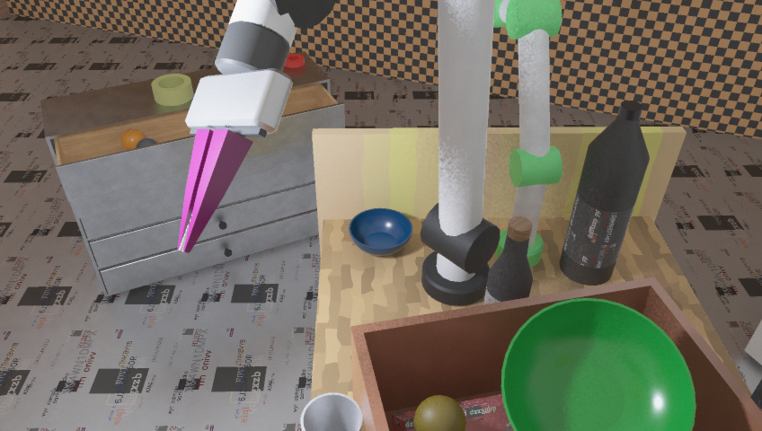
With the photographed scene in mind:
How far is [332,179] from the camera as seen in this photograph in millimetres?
1121

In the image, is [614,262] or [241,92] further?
[614,262]

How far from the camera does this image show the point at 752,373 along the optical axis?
1.889m

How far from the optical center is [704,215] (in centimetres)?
248.5

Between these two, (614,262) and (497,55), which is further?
(497,55)

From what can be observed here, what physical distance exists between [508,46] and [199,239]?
70.30 inches

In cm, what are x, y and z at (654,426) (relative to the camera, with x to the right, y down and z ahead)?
(29.5, 22.7, 68.4)

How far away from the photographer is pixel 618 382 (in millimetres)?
719

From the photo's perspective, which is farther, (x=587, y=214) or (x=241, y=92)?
(x=587, y=214)

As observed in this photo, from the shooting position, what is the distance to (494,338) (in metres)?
0.806

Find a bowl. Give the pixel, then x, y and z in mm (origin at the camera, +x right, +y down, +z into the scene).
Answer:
(380,231), at (-1, 28, 1144)

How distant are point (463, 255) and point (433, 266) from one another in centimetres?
10.5

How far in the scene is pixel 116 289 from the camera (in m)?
2.102

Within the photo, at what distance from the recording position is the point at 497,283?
84.8cm

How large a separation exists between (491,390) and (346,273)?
12.54 inches

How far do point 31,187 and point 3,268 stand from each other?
491 mm

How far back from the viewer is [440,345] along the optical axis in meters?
0.790

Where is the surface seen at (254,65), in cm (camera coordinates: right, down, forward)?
(-12.1, -14.4, 60.9)
